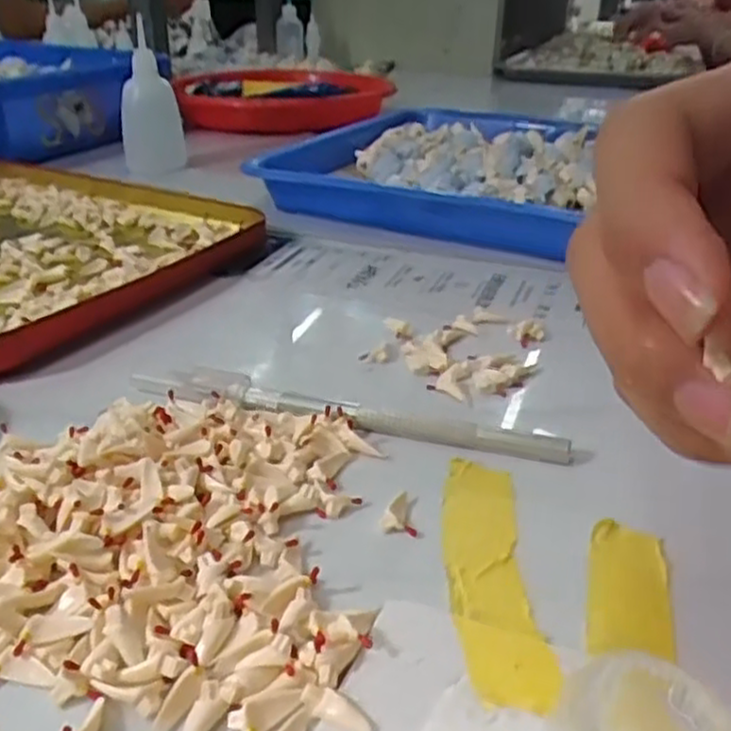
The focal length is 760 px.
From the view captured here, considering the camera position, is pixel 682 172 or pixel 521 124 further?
pixel 521 124

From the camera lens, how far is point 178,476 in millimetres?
214

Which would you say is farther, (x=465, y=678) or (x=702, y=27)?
(x=702, y=27)

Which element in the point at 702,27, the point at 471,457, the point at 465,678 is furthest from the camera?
the point at 702,27

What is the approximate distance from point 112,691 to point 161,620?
0.021 metres

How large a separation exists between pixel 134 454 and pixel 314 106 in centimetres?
50.3

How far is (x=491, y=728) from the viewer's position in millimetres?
149

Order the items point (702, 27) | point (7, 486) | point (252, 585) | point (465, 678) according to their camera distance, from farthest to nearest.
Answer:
point (702, 27)
point (7, 486)
point (252, 585)
point (465, 678)

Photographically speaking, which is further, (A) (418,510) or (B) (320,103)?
(B) (320,103)

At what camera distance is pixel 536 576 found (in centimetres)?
19.5

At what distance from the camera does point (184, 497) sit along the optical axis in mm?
207

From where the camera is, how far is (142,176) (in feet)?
1.810

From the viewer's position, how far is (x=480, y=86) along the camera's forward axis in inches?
40.45

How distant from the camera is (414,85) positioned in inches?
43.07

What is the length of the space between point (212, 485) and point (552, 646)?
0.334ft

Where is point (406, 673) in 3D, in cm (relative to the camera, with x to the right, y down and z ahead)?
(0.9, 6.7, 16.4)

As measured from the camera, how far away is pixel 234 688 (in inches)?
6.23

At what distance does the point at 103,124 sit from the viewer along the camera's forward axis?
61.1cm

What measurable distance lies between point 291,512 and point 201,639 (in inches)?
1.98

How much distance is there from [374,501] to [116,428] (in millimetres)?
83

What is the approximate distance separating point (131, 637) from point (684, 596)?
0.135 m

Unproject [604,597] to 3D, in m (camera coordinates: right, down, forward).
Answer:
(0.060, 0.058, 0.189)

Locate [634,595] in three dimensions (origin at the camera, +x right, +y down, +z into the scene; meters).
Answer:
(0.068, 0.058, 0.191)
